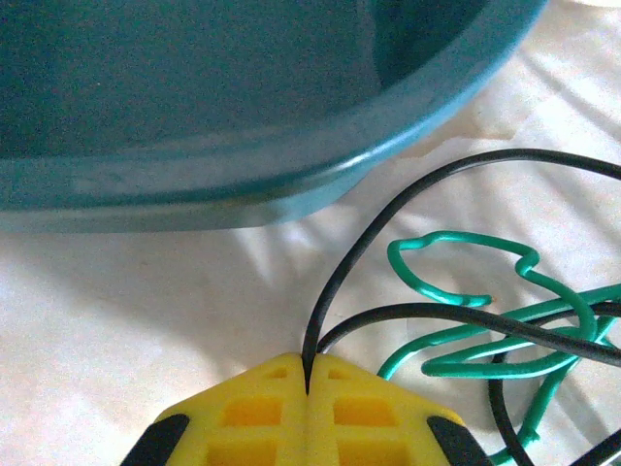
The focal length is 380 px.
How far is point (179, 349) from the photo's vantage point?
0.325 ft

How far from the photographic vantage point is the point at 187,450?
0.183ft

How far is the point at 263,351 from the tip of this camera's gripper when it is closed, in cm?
1.3

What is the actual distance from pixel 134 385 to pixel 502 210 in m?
0.109

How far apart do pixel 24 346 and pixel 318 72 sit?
0.110 metres

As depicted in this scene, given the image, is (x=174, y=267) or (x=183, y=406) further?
(x=174, y=267)

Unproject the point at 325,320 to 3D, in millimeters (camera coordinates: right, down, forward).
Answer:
(6, 22, 100)

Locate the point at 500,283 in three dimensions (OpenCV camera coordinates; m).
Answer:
(0.052, 0.013, 0.101)

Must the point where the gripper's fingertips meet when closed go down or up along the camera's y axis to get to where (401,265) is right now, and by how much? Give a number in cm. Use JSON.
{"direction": "up", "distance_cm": 2.7}

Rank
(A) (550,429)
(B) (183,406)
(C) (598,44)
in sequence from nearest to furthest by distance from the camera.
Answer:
(B) (183,406) → (A) (550,429) → (C) (598,44)

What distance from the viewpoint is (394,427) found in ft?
0.203

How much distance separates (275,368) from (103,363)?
0.049 m

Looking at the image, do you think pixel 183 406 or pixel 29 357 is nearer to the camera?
pixel 183 406

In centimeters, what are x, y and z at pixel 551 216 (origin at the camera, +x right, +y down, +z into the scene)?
(6.8, -0.6, 10.4)

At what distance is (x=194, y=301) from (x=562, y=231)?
0.333 feet

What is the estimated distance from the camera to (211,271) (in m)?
0.103

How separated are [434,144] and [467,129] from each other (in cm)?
1.1

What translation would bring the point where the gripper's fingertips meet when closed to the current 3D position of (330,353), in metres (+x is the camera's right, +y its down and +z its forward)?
(0.006, -0.004, 0.004)

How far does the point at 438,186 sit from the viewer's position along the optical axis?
0.350 feet

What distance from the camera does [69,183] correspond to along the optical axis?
51 mm

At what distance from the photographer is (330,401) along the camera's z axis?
7.0 centimetres

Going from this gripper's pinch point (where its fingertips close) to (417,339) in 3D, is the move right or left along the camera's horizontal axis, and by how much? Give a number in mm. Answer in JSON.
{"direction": "right", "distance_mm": 28}

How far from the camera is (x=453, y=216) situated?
0.344 ft

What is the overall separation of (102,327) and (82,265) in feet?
0.059

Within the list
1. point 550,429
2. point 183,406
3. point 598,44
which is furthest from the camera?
point 598,44

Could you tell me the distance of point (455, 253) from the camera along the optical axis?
0.337 ft

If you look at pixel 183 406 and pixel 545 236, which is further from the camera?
pixel 545 236
